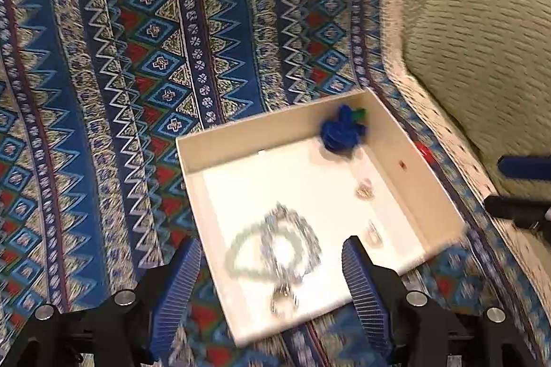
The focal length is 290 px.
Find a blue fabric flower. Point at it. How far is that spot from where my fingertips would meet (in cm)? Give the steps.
Where the fingertips would meet: at (268, 245), depth ≈ 13.1 cm
Blue fabric flower: at (342, 134), depth ≈ 28.4 cm
Ahead = object depth - fingertip depth = 28.4 - 13.1 = 15.3 cm
Right of the fingertips ≈ 7.3 cm
Down from the fingertips ≈ -6.9 cm
Distance = √(ahead² + right² + down²) = √(15.3² + 7.3² + (-6.9)²) = 18.3 cm
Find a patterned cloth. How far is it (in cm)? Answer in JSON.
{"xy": [134, 6], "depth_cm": 23.8}
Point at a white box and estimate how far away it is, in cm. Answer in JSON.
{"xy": [240, 168], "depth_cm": 29.3}
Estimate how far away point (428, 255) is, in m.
0.244
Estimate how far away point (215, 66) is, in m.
0.311
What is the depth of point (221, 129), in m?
0.259
